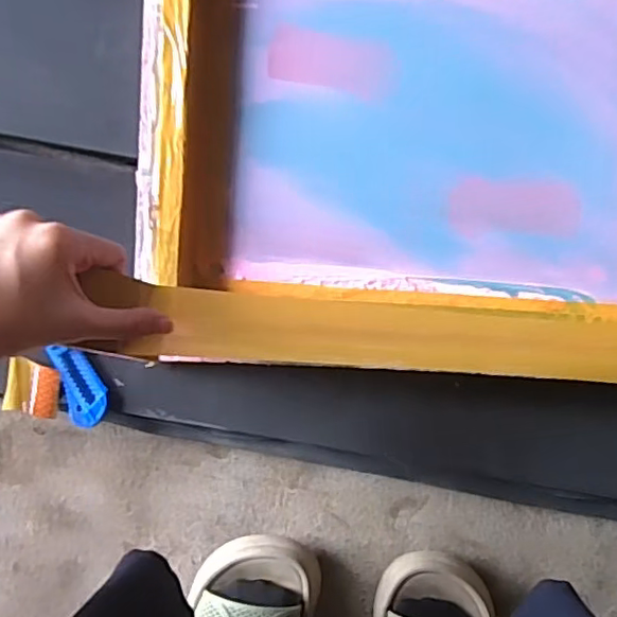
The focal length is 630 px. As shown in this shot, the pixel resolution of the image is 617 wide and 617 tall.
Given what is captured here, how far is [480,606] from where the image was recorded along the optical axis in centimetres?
49.6

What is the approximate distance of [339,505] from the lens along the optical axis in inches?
21.23

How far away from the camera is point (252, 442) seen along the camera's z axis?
52.9 cm

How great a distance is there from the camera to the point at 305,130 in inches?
20.10

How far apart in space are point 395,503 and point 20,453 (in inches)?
13.12

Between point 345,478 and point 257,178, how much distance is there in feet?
0.87

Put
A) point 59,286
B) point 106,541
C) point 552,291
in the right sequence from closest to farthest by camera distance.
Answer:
point 59,286
point 552,291
point 106,541

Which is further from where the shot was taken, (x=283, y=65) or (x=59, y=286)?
(x=283, y=65)

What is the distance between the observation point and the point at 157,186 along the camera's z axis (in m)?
0.49

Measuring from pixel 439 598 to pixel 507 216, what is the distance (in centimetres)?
32.1

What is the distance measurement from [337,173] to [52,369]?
27.8 centimetres

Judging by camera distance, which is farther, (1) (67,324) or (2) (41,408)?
(2) (41,408)

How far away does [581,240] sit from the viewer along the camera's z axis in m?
0.48

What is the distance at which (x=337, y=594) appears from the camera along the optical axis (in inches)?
20.98

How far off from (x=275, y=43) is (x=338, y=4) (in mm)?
57

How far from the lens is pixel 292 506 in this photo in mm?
543

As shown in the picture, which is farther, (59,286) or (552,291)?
(552,291)

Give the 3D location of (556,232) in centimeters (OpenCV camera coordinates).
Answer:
(19.6, -5.9, 48.9)

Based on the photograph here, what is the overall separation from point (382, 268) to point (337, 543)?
24.4 centimetres

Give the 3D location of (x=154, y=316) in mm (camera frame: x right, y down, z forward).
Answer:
(-87, 6, 368)

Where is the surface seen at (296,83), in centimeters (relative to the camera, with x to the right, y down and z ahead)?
(-0.7, -17.1, 51.1)

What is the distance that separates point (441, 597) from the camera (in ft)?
1.64

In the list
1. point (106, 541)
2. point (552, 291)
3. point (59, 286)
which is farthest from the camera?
point (106, 541)
